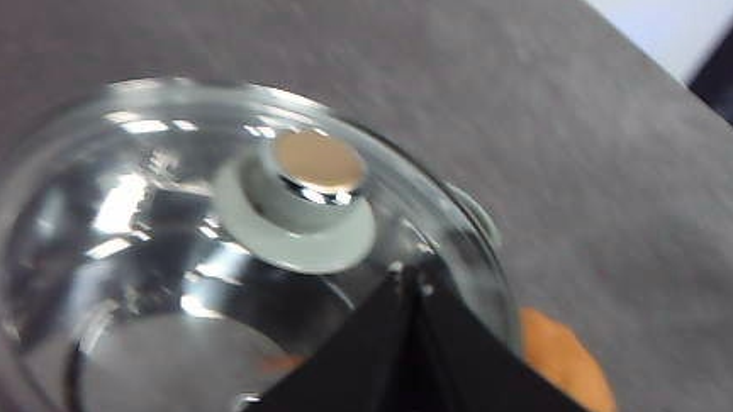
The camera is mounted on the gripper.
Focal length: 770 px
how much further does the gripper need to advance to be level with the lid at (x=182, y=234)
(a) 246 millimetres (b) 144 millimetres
(a)
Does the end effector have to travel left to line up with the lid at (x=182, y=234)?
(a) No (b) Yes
(b)
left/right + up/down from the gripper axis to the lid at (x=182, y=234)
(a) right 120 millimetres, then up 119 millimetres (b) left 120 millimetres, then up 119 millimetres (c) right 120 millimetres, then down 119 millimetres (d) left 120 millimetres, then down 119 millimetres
(d)
